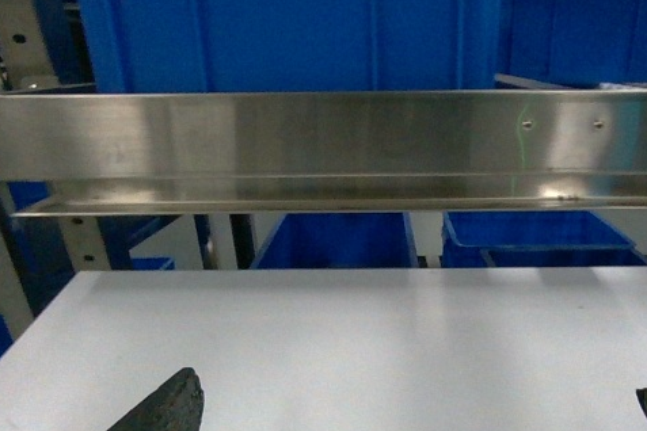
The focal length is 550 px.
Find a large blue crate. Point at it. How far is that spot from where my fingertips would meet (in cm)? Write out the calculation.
Where the fingertips would meet: pixel (432, 389), depth ≈ 10.0 cm
Large blue crate: pixel (285, 8), depth ≈ 41.2 cm
Forward = object depth - fingertip depth = 41.2 - 10.0 = 31.2 cm
Right of the fingertips ≈ -8.3 cm
Down from the fingertips ≈ -21.7 cm
Straight-line distance = √(forward² + right² + down²) = √(31.2² + (-8.3)² + (-21.7)²) = 38.9 cm
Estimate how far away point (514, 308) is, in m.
0.489
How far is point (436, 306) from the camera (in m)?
0.492
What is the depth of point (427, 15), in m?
0.415
